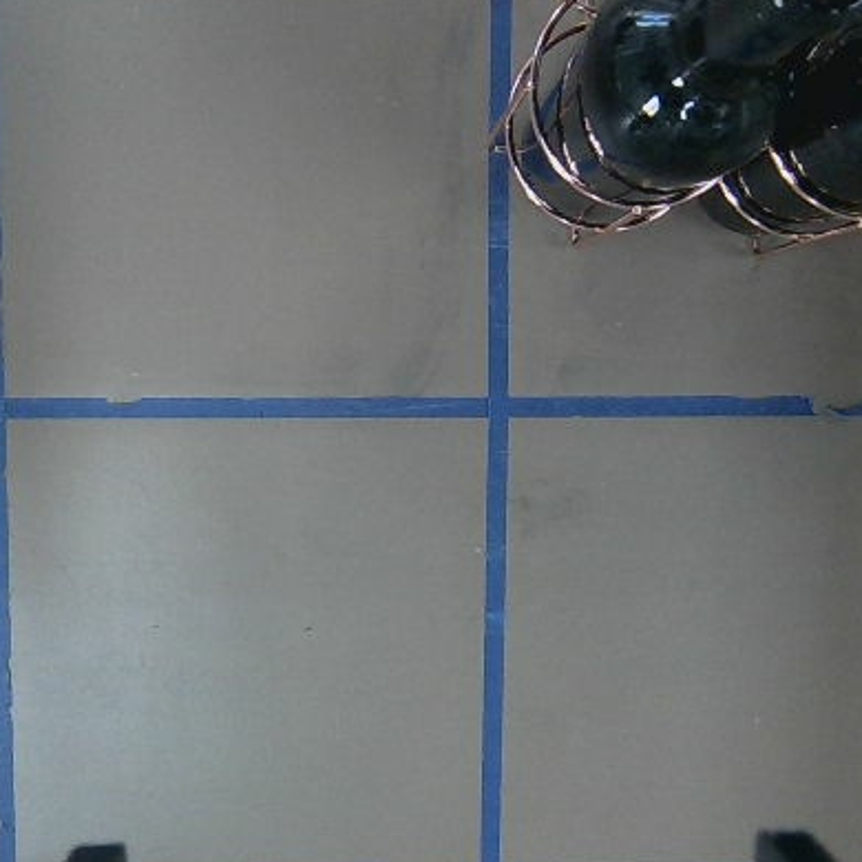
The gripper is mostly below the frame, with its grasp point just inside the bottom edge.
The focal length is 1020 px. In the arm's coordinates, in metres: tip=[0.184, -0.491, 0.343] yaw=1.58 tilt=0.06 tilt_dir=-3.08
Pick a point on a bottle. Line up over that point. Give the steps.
Bottle: pixel (666, 100)
Where the gripper would land: (388, 577)
Offset right in the picture ≈ 0.085 m
Offset up in the picture ≈ 0.171 m
Picture right, in the arm's axes = (cos(yaw), sin(yaw)) = (cos(1.58), sin(1.58)) = (-0.009, 1.000)
Picture up, in the arm's axes = (-sin(yaw), cos(yaw)) = (-1.000, -0.009)
Move = offset right × picture right + offset up × picture up = 0.085 × (-0.009, 1.000) + 0.171 × (-1.000, -0.009) = (-0.172, 0.083) m
New position = tip + move = (0.184, -0.491) + (-0.172, 0.083) = (0.012, -0.408) m
Distance to move = √((-0.172)² + 0.083²) = 0.191 m
Lined up before the move (within 0.02 m)? 0.191 ≥ 0.02, so no
